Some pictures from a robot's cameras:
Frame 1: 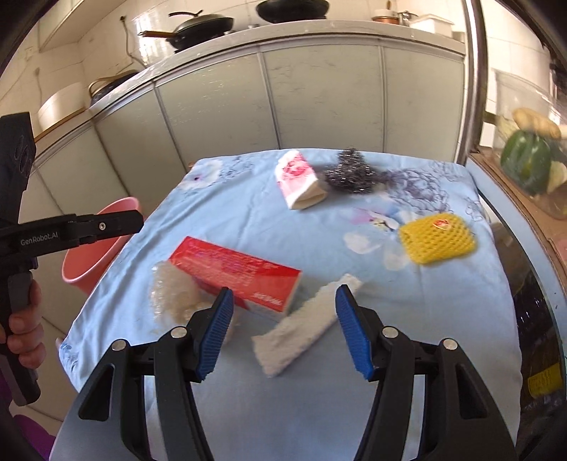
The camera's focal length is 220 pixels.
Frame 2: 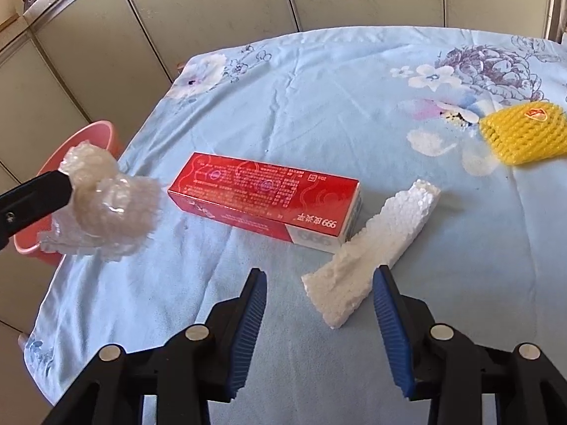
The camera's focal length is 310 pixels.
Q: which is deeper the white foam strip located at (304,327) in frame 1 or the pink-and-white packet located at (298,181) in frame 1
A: The pink-and-white packet
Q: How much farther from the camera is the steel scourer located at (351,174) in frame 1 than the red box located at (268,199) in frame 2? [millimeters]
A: 63 mm
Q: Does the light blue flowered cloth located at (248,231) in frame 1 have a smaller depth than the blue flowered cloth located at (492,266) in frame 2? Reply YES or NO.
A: NO
